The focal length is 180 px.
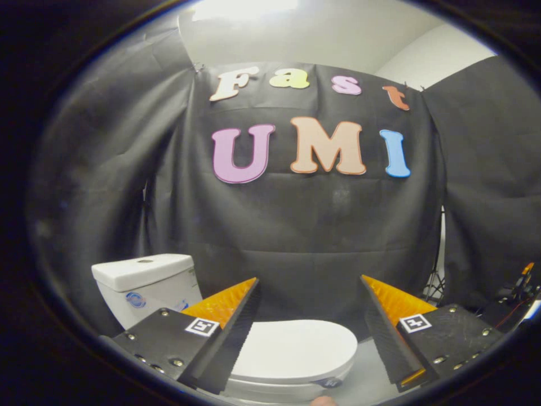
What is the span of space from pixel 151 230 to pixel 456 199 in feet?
5.441

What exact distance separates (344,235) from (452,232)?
824 mm

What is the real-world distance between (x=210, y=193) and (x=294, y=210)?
0.386 metres

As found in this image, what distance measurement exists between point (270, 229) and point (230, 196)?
9.60 inches

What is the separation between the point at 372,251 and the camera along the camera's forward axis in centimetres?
71.3

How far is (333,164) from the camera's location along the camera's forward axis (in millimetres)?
794

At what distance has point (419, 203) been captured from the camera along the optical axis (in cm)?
74.0

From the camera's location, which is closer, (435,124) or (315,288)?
(315,288)

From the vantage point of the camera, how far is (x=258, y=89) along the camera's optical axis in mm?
912

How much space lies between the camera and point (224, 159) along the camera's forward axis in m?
0.838

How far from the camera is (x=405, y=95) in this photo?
917mm

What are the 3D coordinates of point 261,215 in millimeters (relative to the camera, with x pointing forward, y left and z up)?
(780, 40, -58)

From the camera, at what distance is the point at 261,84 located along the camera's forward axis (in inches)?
36.23

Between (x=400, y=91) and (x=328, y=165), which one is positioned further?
(x=400, y=91)

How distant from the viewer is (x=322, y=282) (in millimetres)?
699

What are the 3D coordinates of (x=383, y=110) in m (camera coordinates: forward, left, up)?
(0.881, -0.675, 0.700)

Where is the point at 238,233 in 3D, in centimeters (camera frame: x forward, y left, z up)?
(76.7, 14.0, -14.3)

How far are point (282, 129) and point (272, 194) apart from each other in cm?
37.6

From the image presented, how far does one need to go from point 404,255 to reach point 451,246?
482mm

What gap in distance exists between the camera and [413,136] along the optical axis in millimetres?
850

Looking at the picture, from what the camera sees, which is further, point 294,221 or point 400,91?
point 400,91
